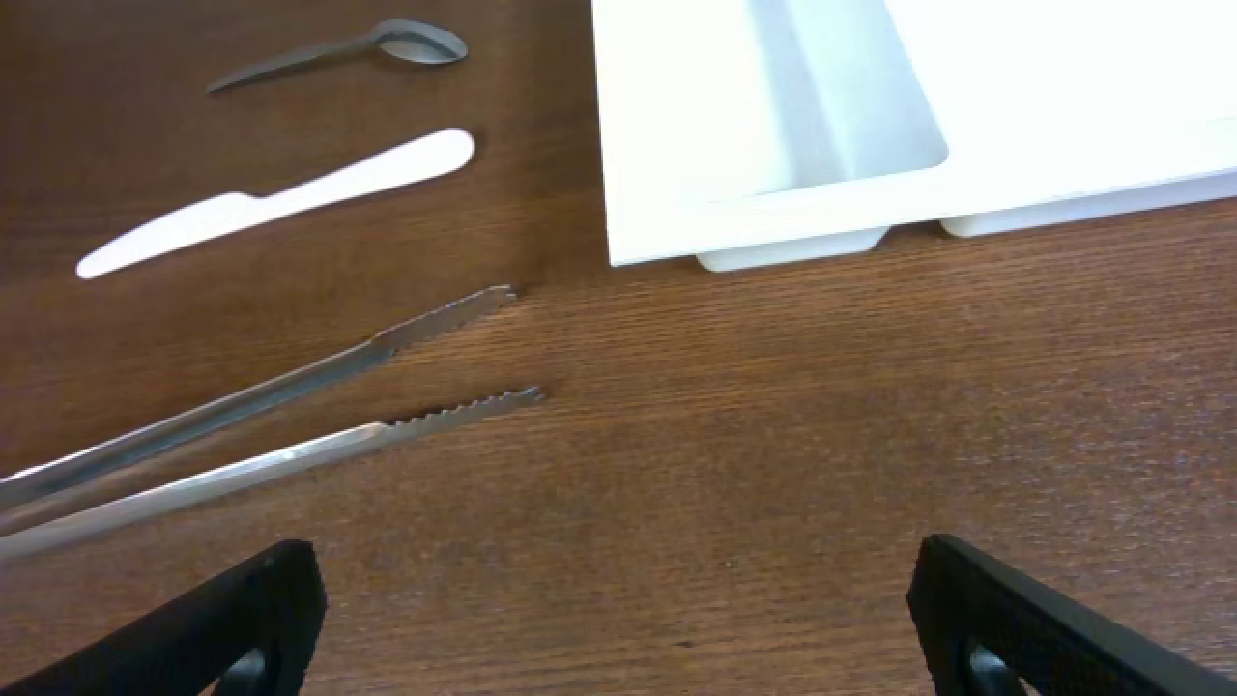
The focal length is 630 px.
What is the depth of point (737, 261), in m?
0.20
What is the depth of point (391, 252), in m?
0.24
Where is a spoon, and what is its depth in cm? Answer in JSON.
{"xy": [422, 45], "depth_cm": 28.8}
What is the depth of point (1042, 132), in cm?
21.6
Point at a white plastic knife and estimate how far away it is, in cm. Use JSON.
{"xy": [431, 155], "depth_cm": 25.5}
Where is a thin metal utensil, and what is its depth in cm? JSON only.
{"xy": [372, 435], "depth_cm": 20.3}
